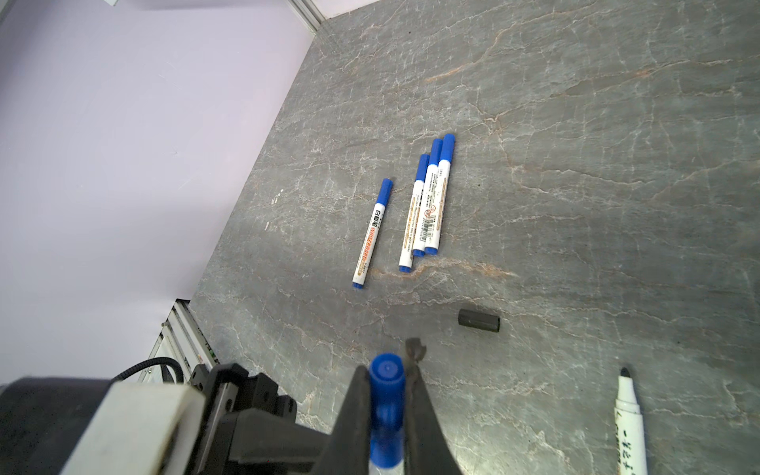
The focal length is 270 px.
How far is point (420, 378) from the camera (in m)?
0.083
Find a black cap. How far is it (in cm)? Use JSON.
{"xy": [479, 320], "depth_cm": 23.4}
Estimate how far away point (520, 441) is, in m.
0.203
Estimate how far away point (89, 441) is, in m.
0.070
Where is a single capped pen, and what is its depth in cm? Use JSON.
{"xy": [372, 234], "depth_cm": 33.5}
